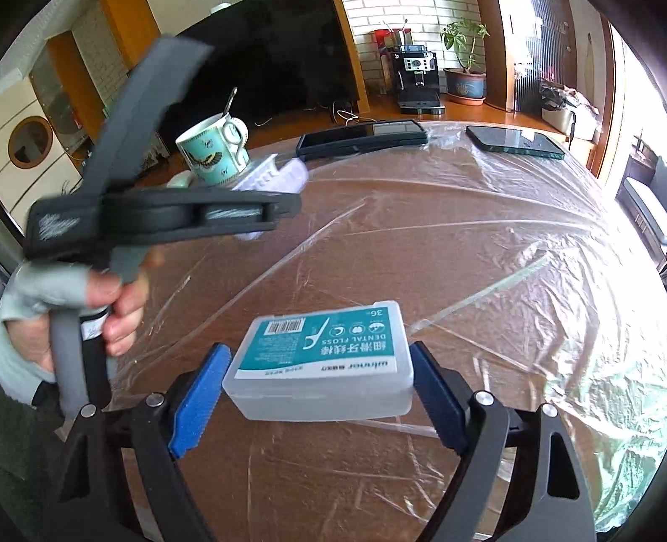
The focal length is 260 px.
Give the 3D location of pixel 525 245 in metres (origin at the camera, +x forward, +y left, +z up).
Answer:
(0.156, -0.145, 0.020)

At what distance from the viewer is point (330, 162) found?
271 mm

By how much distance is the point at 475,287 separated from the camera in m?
0.146

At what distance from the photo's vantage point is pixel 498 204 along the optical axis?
18.7 centimetres

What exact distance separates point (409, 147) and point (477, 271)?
176 mm

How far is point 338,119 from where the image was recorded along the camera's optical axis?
3.564 feet

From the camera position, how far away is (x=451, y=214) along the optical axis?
18.9 centimetres

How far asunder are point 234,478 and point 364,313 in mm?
118

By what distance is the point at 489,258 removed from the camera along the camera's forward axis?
157 millimetres

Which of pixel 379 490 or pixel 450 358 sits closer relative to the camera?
pixel 379 490

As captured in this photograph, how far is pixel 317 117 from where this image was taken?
1.193 meters

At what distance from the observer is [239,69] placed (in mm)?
975

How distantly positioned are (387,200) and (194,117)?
1537mm

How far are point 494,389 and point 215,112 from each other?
5.314 ft

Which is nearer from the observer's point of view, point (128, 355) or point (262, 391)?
point (262, 391)

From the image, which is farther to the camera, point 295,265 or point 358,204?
point 358,204

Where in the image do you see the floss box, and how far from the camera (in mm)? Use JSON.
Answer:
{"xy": [322, 361], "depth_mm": 98}

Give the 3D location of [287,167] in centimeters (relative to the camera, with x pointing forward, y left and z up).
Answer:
(18.7, 3.5, 8.0)
